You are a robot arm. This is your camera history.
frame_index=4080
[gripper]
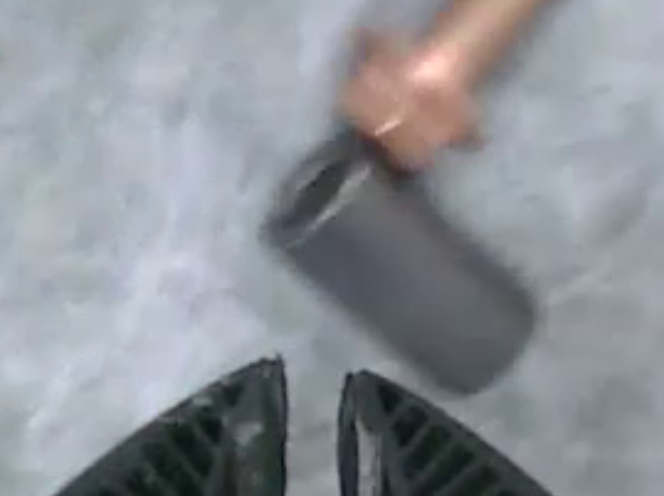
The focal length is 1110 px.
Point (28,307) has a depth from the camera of 14.6 cm.
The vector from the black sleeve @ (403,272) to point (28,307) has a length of 4.9 cm.
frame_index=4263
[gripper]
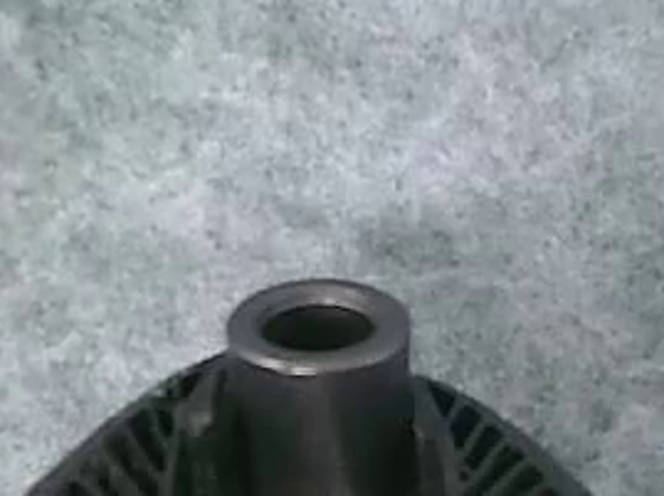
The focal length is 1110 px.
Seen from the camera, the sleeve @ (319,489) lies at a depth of 11.7 cm.
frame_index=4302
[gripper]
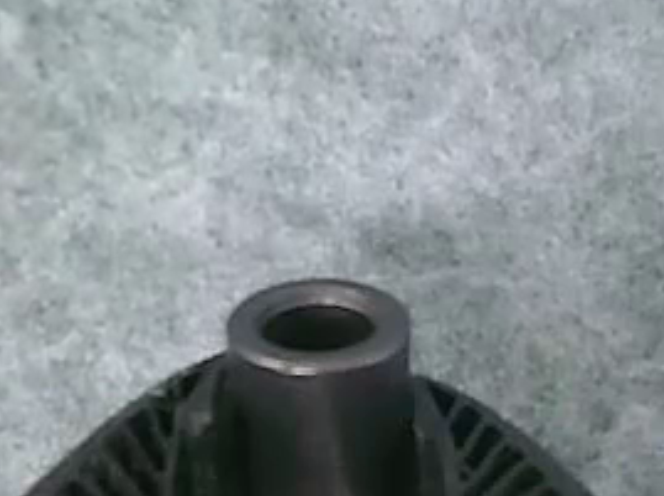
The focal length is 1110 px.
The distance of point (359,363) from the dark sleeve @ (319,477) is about 1.3 cm.
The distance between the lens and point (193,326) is 14.8 cm.
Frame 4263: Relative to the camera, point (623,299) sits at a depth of 15.1 cm.
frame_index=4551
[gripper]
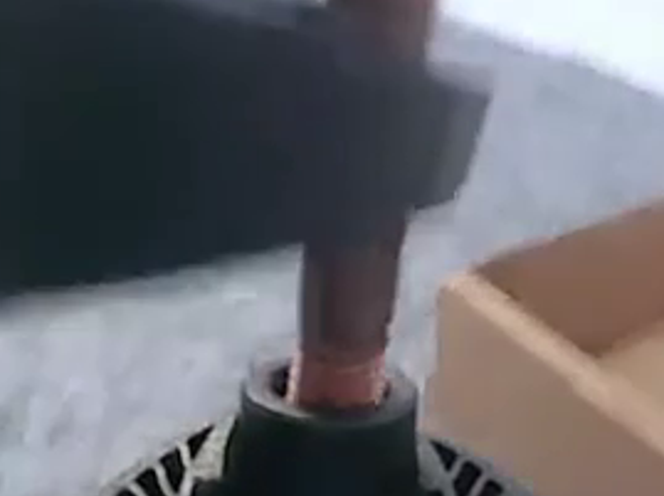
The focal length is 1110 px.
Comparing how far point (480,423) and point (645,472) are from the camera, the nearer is point (645,472).
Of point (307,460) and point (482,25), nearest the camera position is point (307,460).
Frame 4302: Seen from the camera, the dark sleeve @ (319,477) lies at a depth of 11.6 cm.
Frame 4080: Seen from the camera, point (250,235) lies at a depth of 15.0 cm.
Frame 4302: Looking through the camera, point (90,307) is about 14.8 cm away.
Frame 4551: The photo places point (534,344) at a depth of 22.0 cm.
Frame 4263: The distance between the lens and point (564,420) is 14.9 cm.
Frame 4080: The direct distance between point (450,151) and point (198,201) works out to 3.5 cm.
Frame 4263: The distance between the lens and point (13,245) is 14.8 cm.
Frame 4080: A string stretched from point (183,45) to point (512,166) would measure 4.9 cm.
